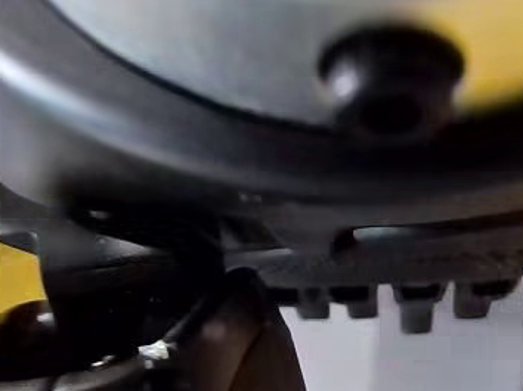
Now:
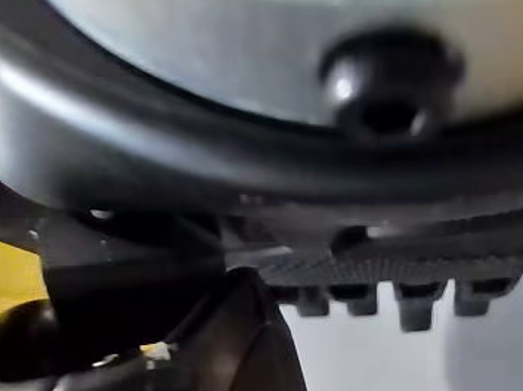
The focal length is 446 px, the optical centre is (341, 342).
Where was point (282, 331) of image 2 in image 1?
on the gripper
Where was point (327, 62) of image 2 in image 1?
on the gripper
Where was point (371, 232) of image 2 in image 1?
on the gripper
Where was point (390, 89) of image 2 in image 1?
on the gripper
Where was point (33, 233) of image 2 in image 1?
on the gripper
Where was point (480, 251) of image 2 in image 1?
on the gripper
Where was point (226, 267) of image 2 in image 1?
on the gripper
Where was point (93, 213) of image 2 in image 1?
on the gripper
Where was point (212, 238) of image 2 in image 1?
on the gripper
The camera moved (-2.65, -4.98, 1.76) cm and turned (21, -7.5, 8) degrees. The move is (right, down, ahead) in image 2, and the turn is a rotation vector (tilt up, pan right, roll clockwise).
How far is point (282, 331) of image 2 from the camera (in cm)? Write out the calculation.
Same point in image 1: it moves with the camera, so can't triangulate
Depth ≈ 6.8 cm
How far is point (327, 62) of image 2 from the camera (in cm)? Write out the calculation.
Same point in image 1: it moves with the camera, so can't triangulate
Depth ≈ 4.6 cm
